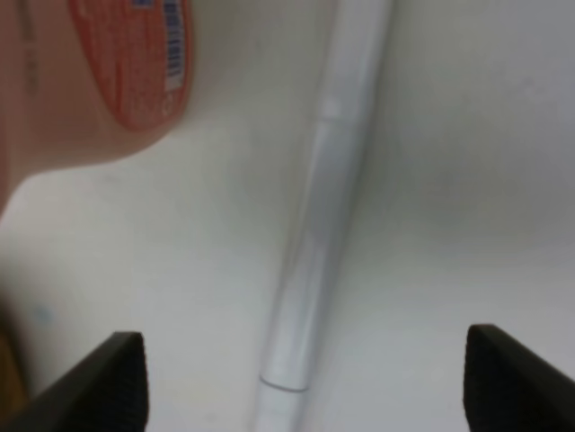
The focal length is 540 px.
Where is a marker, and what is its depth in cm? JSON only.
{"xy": [328, 207], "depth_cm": 16.5}
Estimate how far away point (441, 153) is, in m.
0.158
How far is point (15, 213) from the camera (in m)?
0.175
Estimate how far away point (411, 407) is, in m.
0.188
